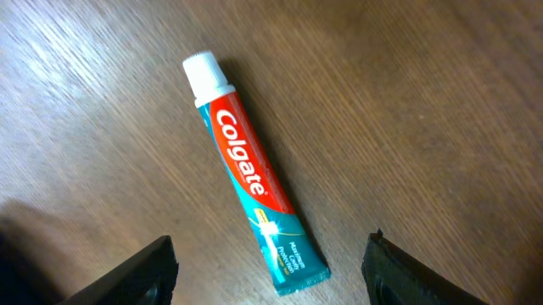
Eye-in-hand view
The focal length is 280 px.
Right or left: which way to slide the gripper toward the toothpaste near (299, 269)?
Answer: The toothpaste? right.
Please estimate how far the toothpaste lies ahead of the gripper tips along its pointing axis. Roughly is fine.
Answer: Looks like 0.04 meters.
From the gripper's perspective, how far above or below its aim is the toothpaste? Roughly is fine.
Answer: I'd say 0.06 meters down.
